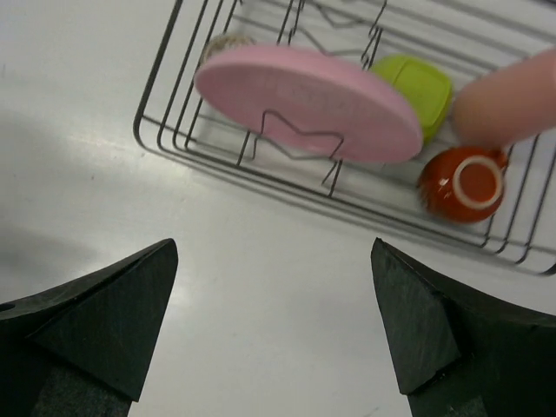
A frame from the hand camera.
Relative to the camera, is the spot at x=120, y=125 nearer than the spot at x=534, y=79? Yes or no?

No.

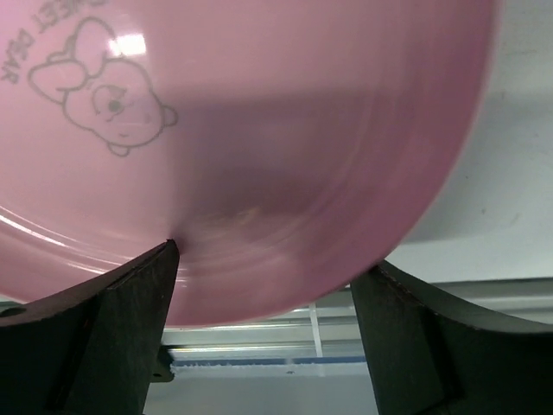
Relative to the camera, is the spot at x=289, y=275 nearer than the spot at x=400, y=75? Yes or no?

No.

